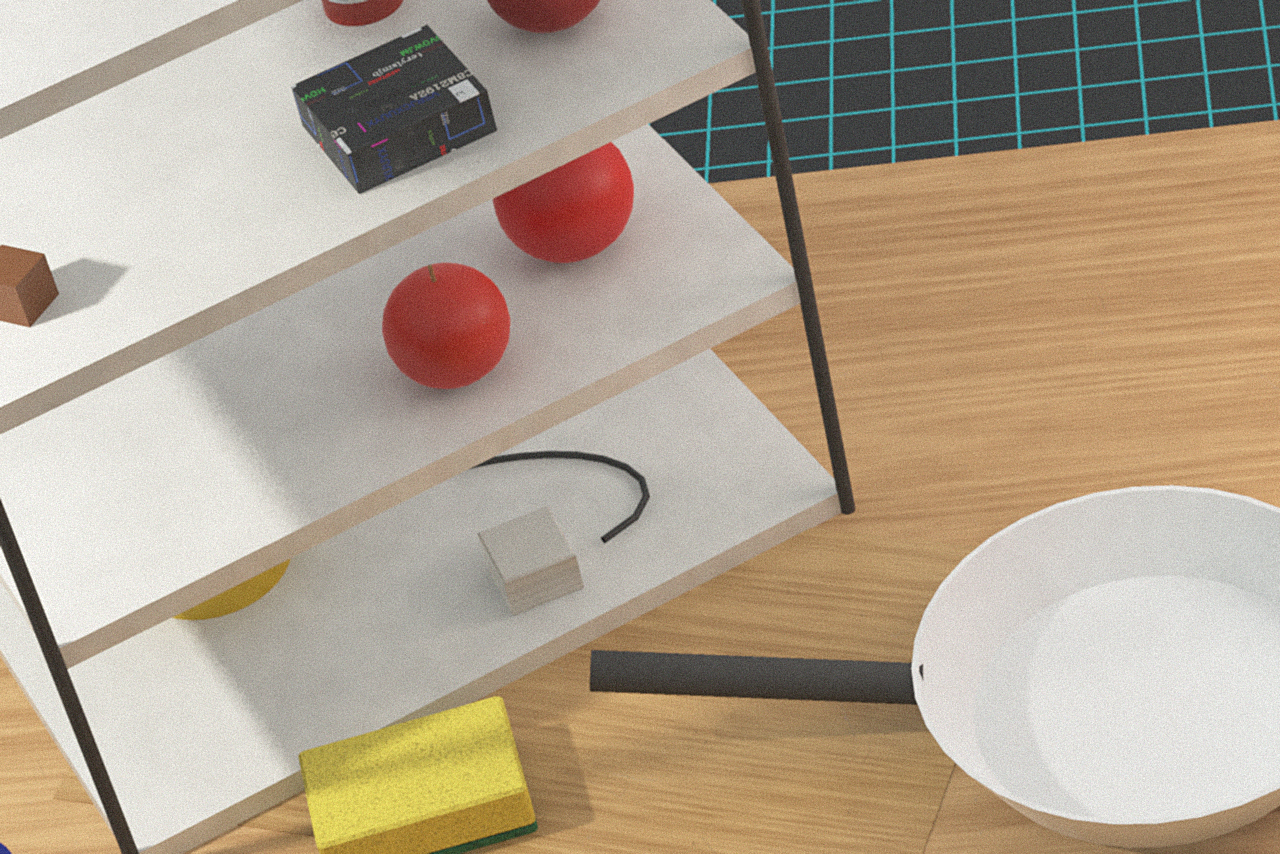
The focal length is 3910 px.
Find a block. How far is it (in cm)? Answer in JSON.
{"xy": [24, 285], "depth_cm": 188.8}
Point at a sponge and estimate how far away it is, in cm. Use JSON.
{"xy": [420, 786], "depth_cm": 203.1}
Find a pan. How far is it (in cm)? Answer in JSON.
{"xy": [1075, 666], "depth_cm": 205.5}
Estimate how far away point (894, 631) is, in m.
2.103
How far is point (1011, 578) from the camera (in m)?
2.081
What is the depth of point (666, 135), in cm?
376.0
